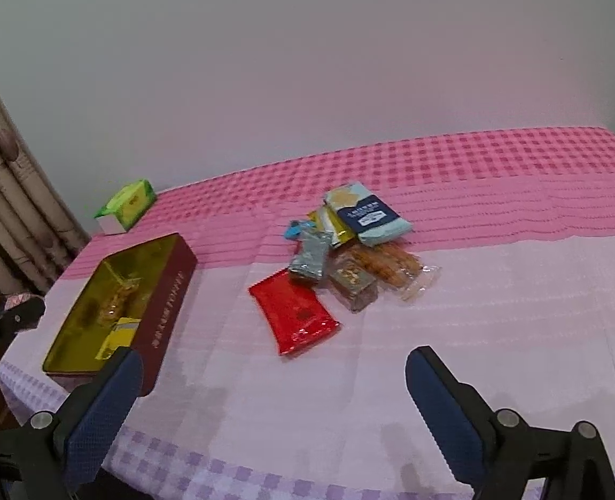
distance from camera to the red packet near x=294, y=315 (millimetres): 316
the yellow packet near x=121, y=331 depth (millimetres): 365
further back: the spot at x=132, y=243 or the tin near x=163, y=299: spot at x=132, y=243
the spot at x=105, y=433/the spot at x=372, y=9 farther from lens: spot at x=372, y=9
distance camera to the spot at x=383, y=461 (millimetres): 197
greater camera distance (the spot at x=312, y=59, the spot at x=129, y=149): spot at x=129, y=149
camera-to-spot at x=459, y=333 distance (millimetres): 257
